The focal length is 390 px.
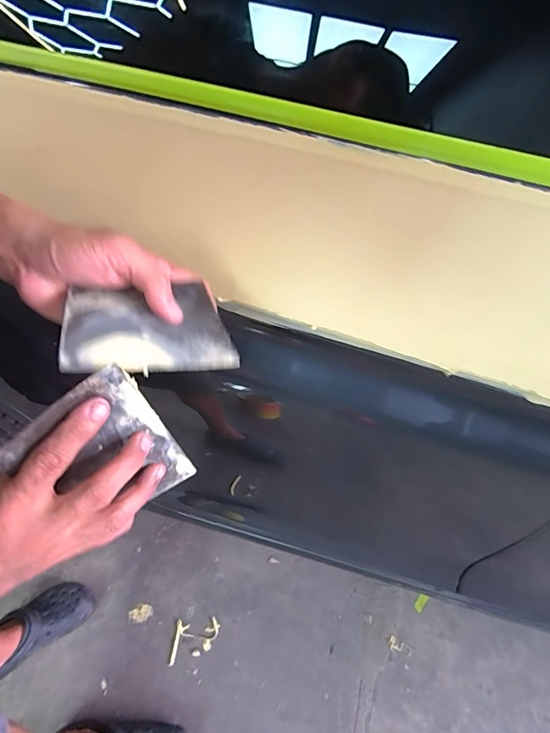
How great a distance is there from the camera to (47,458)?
256mm

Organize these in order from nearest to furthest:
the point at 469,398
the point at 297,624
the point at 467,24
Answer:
the point at 469,398
the point at 467,24
the point at 297,624

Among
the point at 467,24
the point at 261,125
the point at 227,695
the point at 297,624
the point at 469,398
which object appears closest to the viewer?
the point at 261,125

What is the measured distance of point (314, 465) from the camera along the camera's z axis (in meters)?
0.78

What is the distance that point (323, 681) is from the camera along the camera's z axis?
86.4 centimetres

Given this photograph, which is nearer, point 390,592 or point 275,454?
point 275,454

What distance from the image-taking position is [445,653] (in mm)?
917

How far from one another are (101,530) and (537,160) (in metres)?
0.43

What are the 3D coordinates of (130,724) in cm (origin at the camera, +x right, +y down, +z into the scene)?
(-29.1, 72.3, 79.2)

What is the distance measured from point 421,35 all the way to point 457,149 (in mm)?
520

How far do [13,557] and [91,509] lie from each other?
5.4 centimetres

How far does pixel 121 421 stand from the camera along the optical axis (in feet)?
0.96

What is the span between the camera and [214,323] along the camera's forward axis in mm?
322

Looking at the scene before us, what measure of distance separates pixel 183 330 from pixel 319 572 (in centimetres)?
92.1

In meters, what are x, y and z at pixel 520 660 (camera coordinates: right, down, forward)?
(0.570, 0.683, 0.912)

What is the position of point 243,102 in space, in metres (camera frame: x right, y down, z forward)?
(-0.026, -0.225, 0.333)

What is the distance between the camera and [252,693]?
0.84 meters

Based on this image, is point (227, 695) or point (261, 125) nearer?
point (261, 125)

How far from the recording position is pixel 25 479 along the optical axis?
0.25 m

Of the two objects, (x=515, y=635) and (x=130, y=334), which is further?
(x=515, y=635)

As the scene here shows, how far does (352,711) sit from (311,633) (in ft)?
0.52

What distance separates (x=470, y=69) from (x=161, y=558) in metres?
1.25

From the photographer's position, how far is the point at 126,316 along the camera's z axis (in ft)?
0.97
